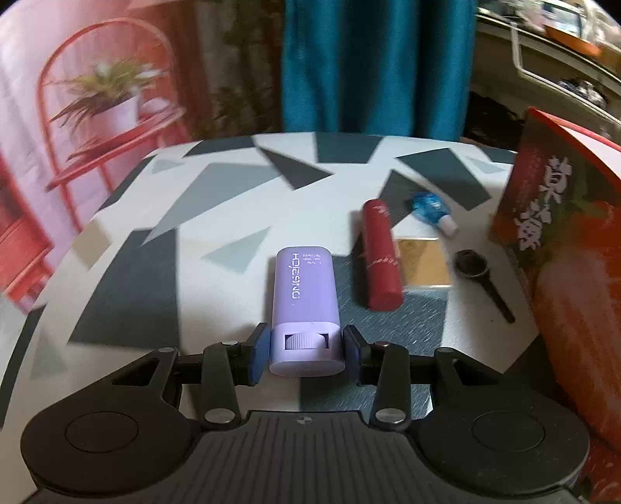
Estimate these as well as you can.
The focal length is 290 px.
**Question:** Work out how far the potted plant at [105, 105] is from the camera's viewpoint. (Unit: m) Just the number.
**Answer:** 0.526

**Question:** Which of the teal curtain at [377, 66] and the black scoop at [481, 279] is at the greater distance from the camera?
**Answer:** teal curtain

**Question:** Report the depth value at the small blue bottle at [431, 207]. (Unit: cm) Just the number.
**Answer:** 24.4

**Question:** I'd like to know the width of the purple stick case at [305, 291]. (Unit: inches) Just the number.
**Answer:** 1.4

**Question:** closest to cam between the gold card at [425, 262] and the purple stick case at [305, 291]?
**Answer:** purple stick case

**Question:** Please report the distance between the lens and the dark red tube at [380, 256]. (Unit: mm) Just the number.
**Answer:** 195

